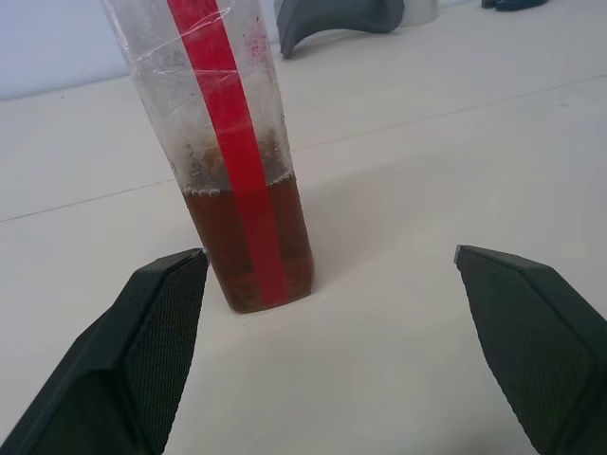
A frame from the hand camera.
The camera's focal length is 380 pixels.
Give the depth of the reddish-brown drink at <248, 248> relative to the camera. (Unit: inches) Roughly 5.9 inches.
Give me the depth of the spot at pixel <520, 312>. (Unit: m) Roughly 0.074 metres.
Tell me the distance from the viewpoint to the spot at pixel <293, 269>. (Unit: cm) Roughly 16.4 centimetres.
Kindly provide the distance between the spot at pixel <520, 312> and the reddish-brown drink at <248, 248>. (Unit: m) Roughly 0.101 metres.
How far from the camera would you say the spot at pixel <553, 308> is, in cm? Roughly 6.6 centimetres.
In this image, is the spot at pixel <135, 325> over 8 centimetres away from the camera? No.
